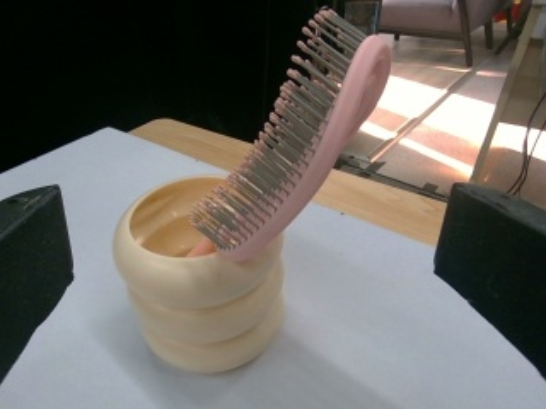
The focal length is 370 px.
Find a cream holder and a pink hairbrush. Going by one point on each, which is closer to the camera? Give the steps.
Cream holder: pixel (205, 299), depth: about 19.6 cm
Pink hairbrush: pixel (326, 103), depth: about 12.1 cm
Compare the depths: 12.1 < 19.6
Closer to the camera: pink hairbrush
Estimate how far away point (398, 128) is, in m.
2.041
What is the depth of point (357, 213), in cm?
37.9
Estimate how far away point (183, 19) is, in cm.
122.3
